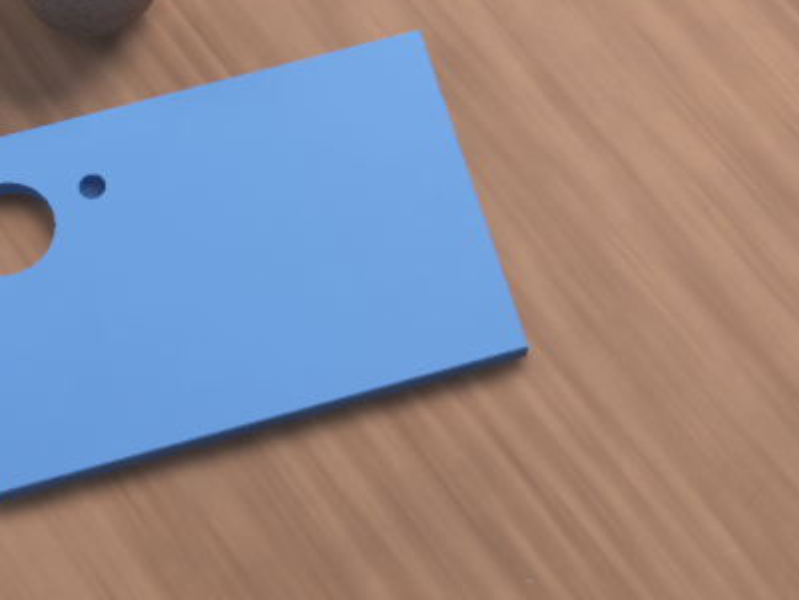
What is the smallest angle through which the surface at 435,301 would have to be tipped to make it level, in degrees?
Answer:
around 0°
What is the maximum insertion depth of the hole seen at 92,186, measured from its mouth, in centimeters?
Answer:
around 0.6 centimeters
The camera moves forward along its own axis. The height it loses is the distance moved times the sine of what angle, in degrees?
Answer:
around 68°
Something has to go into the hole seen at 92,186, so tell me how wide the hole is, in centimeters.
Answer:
around 0.9 centimeters
